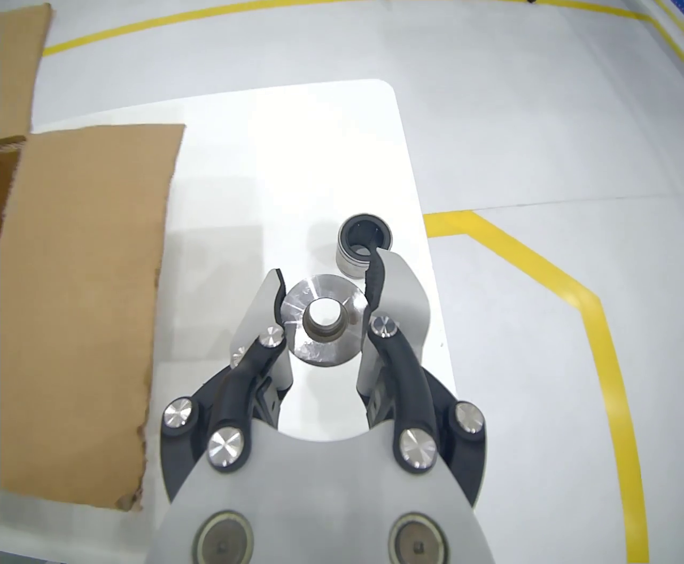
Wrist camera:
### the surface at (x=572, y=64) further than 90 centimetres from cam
Yes.

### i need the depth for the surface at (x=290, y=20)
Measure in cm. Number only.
133.2

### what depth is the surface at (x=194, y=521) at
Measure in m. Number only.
0.046

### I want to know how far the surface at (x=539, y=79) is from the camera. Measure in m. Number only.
1.217

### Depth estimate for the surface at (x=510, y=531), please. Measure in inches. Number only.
26.9

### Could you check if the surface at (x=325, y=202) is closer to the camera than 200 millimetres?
No.

